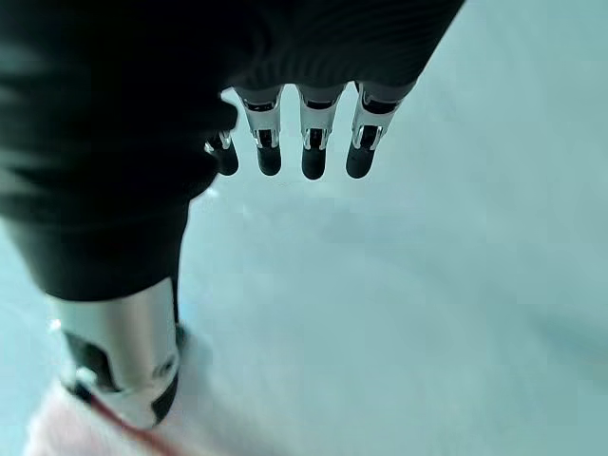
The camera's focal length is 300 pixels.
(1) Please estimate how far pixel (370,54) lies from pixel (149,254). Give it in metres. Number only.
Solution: 0.07
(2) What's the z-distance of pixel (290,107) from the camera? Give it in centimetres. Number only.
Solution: 28
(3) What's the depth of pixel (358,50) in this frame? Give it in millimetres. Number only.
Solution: 73
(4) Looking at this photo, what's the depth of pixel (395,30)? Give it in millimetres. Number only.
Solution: 68
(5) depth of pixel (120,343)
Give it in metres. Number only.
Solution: 0.07
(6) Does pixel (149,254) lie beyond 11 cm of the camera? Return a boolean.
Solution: false
